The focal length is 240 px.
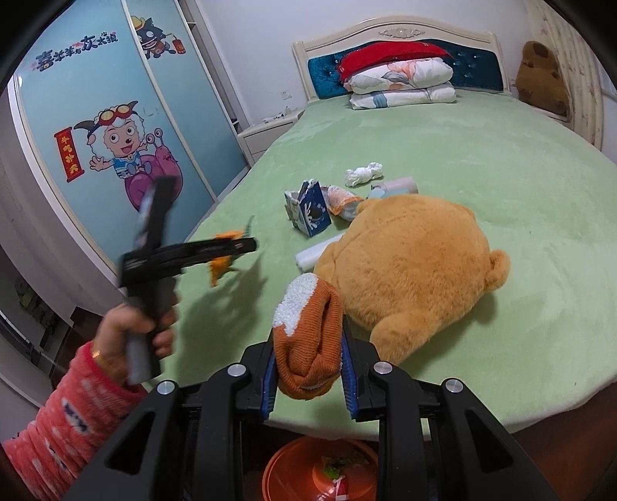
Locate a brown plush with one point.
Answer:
(542, 77)

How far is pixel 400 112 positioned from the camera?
0.947 m

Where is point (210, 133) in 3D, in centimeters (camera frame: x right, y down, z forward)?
(-77.8, -105.0, 151.2)

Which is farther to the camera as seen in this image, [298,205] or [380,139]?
[380,139]

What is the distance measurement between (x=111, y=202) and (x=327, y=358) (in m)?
1.300

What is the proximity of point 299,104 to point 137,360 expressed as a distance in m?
2.192

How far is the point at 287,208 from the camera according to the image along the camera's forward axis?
1.368 feet

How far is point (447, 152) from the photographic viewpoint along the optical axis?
0.501m

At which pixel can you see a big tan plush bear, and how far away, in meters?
[409, 266], 0.185 meters

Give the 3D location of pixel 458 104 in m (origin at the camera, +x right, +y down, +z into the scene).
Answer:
(0.852, -0.948, 0.926)

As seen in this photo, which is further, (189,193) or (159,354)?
(189,193)

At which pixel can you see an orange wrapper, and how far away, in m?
(341,199), 0.374 m

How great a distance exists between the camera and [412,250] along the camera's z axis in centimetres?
18.8

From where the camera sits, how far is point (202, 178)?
4.814 ft

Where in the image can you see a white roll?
[316,251]

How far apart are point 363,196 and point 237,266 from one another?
0.273m

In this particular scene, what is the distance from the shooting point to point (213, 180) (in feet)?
5.199

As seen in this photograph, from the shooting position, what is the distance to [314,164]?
0.630 m

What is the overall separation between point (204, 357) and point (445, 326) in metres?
0.292

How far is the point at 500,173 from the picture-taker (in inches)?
14.90

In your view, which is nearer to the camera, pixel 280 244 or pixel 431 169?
pixel 280 244

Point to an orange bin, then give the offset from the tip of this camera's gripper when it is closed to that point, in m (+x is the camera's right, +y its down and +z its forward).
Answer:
[320, 470], offset (0.025, 0.505, 0.333)

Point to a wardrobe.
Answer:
[116,135]
